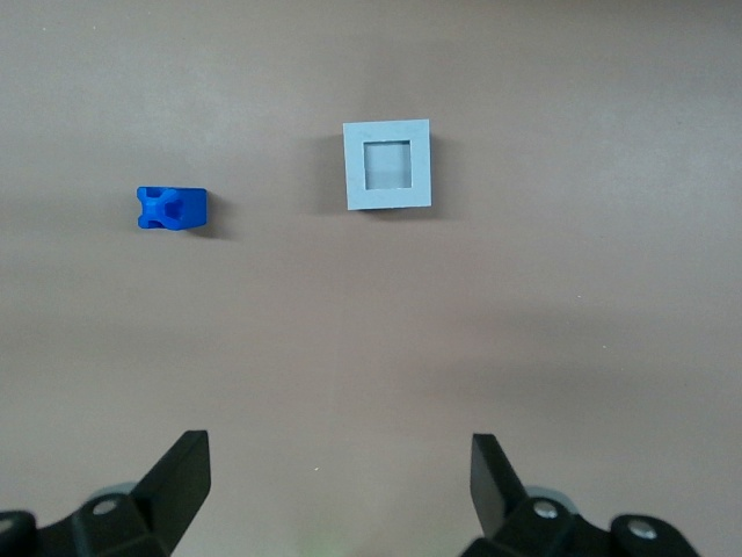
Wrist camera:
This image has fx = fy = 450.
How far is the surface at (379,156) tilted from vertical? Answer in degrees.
85
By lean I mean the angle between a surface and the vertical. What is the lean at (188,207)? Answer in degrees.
2
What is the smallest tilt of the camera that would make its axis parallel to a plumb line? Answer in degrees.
10
